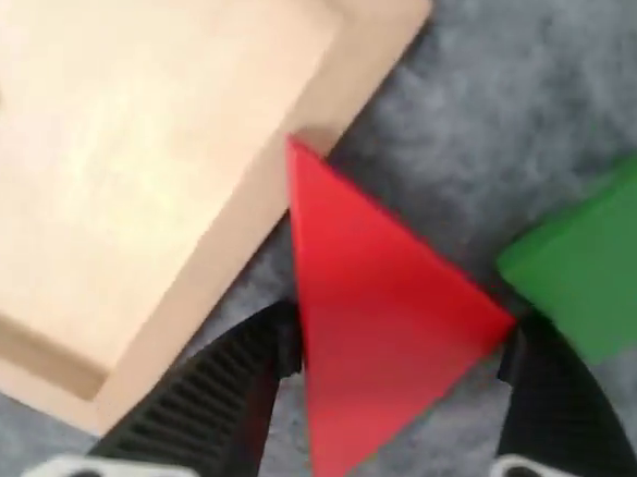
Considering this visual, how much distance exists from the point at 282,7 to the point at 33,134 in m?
0.056

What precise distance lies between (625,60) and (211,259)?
0.307 feet

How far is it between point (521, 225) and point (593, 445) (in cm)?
4.7

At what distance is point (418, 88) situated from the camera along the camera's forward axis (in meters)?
0.097

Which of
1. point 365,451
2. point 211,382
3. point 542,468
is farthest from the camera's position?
point 365,451

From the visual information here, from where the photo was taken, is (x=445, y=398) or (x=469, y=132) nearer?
(x=469, y=132)

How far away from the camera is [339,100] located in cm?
9.2

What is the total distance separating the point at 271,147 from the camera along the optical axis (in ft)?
0.314

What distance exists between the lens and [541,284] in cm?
10.5

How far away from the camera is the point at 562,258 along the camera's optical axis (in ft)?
0.335

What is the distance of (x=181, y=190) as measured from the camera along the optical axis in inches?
4.13

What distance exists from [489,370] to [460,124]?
6.4cm

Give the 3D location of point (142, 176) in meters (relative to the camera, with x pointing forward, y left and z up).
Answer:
(0.104, 0.037, 0.013)

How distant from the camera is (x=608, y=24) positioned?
0.091 meters

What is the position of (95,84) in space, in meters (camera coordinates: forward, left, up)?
(0.096, 0.043, 0.030)

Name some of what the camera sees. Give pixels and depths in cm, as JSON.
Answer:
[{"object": "green wooden block", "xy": [597, 268], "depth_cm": 10.2}, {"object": "red wooden triangle", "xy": [379, 312], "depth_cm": 10.3}]

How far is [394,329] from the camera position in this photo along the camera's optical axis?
0.347 feet

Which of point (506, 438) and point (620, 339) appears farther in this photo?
point (620, 339)
